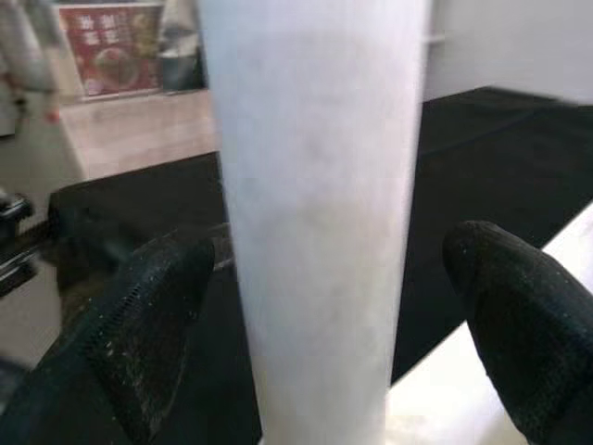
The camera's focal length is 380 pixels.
Question: In the actual world, the spot at pixel (334,255) is how far from the spot at pixel (313,286), in cm?
Answer: about 0.8 centimeters

Question: Okay, how far behind the spot at pixel (310,338) does the spot at pixel (156,14) sit, in cm?
Answer: about 63.7 centimeters

Question: Between the spot at pixel (156,14) and the spot at pixel (89,100), how far is it, in cm?
Answer: about 20.9 centimeters

Question: Guess how far the spot at pixel (467,231) is from the lens. Measure in cm.
Answer: about 9.3 centimeters

Question: How far apart are the spot at pixel (506,354) and the spot at pixel (467,231) in real space, point to point, in cm?
Answer: about 3.2 centimeters

Question: From the camera, how far is the spot at pixel (313,286), in cm?
Answer: about 6.9 centimeters

